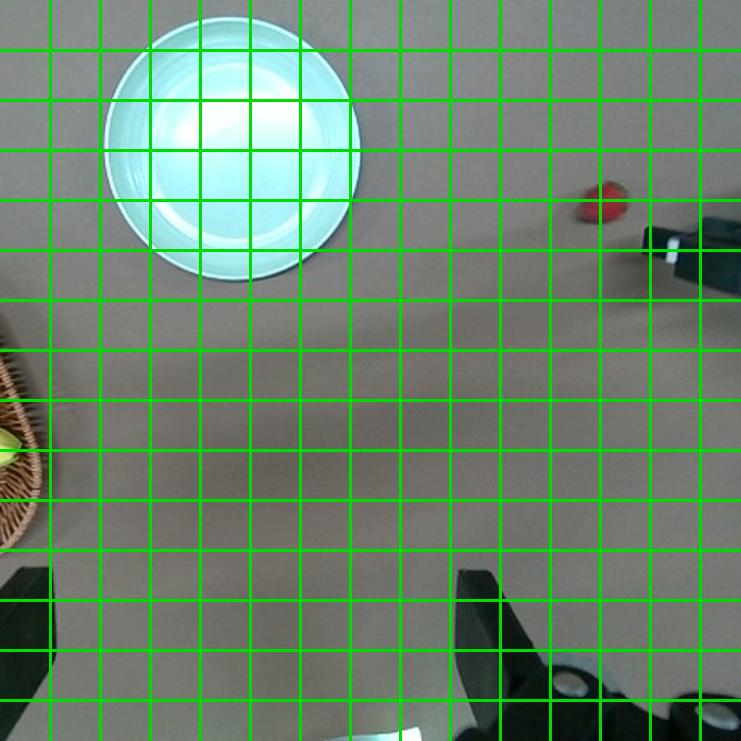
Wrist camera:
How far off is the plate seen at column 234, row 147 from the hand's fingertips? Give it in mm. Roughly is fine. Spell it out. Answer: four hundred thirty-three millimetres
